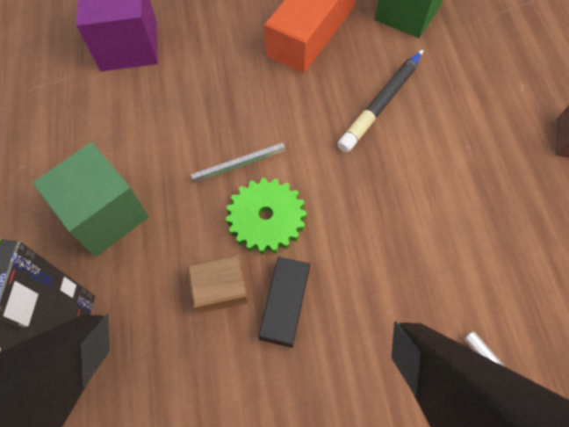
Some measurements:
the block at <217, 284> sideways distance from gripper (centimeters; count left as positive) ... 2.1
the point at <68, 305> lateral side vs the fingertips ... left
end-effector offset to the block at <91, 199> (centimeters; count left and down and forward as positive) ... (9.2, -2.3, 14.2)
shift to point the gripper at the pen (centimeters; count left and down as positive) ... (-8.5, -8.1)
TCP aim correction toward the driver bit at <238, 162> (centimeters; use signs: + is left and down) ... (1.0, -4.2)
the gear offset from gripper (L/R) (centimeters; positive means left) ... -1.1
